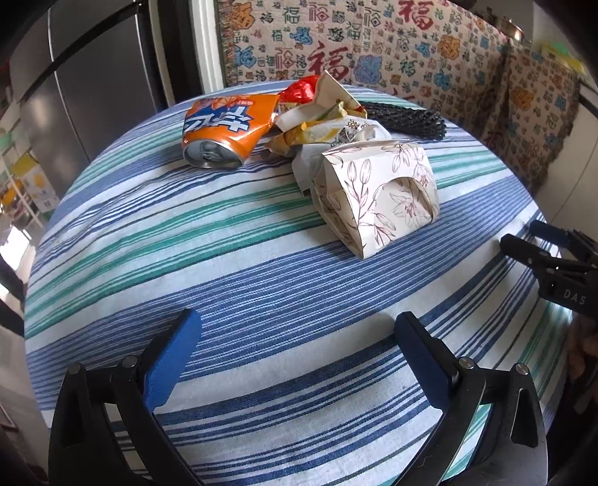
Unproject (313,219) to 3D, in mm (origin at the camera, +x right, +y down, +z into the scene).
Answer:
(11, -19, 155)

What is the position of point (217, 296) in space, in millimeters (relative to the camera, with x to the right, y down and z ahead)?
(-44, 27, 121)

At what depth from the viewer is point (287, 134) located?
0.167 m

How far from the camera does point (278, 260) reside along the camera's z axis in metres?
0.135

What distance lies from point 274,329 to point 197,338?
0.130ft

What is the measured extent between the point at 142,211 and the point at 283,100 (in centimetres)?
18.7

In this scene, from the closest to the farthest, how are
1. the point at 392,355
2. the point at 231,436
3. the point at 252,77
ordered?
the point at 231,436, the point at 392,355, the point at 252,77

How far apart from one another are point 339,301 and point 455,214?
13.3 cm

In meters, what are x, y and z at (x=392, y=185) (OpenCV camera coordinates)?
(0.060, -0.039, 0.132)

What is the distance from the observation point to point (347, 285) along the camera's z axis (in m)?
0.126

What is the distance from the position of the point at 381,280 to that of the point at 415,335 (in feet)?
0.152

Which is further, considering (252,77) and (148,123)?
(252,77)

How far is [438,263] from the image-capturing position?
134 millimetres

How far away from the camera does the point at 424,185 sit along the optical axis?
13.5 centimetres

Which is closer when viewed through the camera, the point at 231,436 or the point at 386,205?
the point at 231,436

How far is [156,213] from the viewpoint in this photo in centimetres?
15.9

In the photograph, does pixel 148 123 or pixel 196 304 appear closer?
pixel 196 304

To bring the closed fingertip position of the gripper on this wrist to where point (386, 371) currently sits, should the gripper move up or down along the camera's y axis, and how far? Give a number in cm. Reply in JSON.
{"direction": "down", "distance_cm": 2.6}

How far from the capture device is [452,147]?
0.797ft

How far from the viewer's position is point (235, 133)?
150 mm

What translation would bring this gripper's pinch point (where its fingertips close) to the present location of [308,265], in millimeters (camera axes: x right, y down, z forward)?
(7, -24, 3)

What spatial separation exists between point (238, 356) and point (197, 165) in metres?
0.158

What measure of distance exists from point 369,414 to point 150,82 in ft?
2.611

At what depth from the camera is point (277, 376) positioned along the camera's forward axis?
0.096 meters

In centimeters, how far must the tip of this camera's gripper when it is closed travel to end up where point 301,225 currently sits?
5.4

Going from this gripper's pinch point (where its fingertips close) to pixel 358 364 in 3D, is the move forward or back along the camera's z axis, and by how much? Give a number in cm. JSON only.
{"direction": "back", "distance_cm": 3.1}

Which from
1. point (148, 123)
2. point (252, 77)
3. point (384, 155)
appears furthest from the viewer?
point (252, 77)
